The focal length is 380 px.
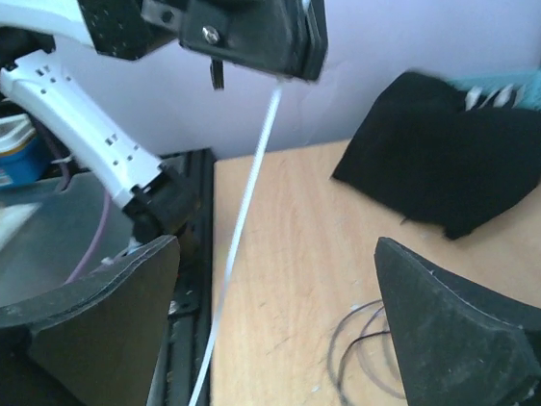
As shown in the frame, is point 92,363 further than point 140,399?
No

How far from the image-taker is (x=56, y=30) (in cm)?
34.3

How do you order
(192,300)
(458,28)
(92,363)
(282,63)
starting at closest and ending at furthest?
(92,363), (282,63), (192,300), (458,28)

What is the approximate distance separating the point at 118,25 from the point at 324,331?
1.247ft

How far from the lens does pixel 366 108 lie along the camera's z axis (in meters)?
0.797

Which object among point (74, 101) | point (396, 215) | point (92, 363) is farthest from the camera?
point (396, 215)

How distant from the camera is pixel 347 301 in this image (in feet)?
1.579

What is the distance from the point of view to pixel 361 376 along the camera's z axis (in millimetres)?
408

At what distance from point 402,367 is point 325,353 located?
340 mm

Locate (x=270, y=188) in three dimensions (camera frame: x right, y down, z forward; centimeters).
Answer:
(0.2, -2.7, 68.5)

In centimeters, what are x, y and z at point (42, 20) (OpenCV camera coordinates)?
(-20.4, -16.4, 34.5)

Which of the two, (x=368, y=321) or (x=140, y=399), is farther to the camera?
(x=368, y=321)

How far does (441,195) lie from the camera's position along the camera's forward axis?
21.82 inches

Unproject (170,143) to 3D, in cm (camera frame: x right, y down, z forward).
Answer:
(-20.8, -12.4, 80.3)

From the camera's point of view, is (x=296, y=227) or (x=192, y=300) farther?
(x=296, y=227)

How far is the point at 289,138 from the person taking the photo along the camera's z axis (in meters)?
0.825

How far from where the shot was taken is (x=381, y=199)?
0.605m

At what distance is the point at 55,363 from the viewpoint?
0.071 meters

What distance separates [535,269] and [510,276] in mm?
36

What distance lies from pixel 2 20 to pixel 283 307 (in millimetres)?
434

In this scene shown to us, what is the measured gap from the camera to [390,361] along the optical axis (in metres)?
0.415

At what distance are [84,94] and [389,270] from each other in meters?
0.441

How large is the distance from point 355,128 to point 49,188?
0.651 metres
